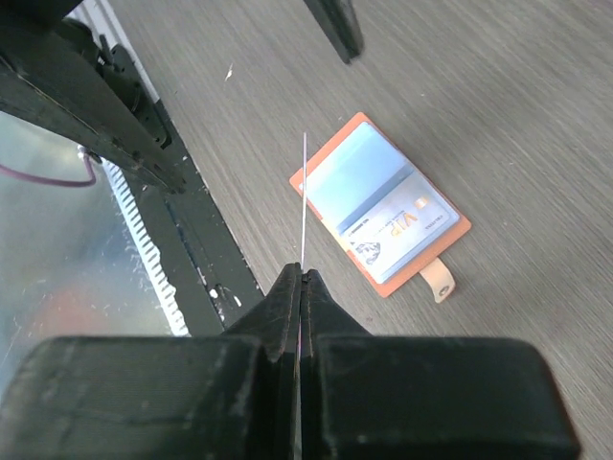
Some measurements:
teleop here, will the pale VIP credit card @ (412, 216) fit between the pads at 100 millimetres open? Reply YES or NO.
YES

